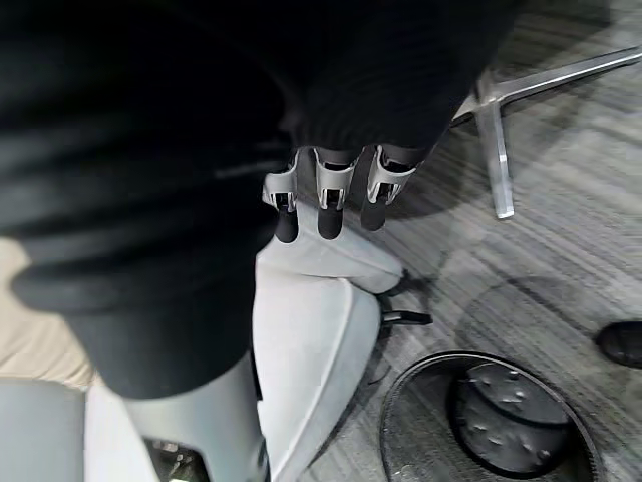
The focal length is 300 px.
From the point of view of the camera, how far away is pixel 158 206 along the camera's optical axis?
0.158 feet

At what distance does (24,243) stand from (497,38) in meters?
0.092

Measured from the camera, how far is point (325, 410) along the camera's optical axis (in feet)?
1.390

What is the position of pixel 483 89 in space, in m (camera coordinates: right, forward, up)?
(0.313, 0.552, 0.297)

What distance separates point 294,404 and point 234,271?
0.378m

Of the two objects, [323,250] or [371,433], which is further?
[371,433]

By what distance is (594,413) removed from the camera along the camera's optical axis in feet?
1.458

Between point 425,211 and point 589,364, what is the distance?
0.389 m

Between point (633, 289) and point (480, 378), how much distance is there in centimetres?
26.8

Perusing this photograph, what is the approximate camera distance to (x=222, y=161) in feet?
0.168

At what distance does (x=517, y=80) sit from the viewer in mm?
560

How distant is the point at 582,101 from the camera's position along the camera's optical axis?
524 millimetres

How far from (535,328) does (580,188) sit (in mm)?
252

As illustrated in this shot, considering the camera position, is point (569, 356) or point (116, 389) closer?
point (116, 389)

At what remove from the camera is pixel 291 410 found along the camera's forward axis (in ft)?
1.265

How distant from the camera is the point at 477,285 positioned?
1.938 ft

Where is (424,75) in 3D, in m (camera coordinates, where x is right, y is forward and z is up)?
(0.023, 0.062, 0.036)

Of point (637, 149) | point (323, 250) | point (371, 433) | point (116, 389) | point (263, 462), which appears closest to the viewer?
point (116, 389)

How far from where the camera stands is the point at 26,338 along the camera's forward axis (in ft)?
1.781

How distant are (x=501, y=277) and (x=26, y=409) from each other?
0.953 metres

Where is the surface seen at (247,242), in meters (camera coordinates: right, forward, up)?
(-0.013, 0.059, 0.002)

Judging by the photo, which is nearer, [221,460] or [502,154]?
[221,460]

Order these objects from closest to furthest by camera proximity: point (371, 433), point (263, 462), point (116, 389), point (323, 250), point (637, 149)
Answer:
1. point (116, 389)
2. point (263, 462)
3. point (323, 250)
4. point (637, 149)
5. point (371, 433)
